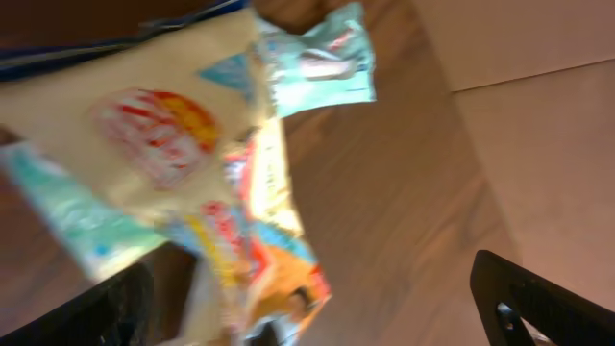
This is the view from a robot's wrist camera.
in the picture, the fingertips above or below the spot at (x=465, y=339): above
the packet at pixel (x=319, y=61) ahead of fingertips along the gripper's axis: 16.5 centimeters
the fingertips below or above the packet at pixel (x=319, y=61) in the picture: below
